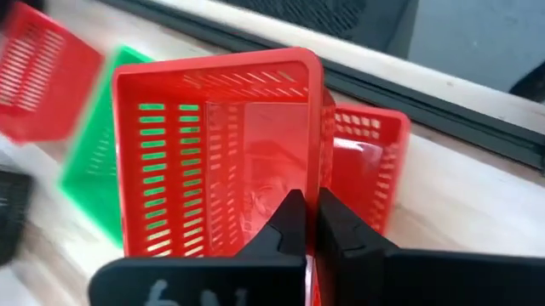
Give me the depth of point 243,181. Maybe 17.0 cm.
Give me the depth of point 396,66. Maybe 24.5 cm.
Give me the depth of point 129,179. Maybe 13.4 cm.
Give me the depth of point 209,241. Maybe 17.2 cm.
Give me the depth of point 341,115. Maybe 21.0 cm.
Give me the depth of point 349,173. Maybe 23.1 cm.
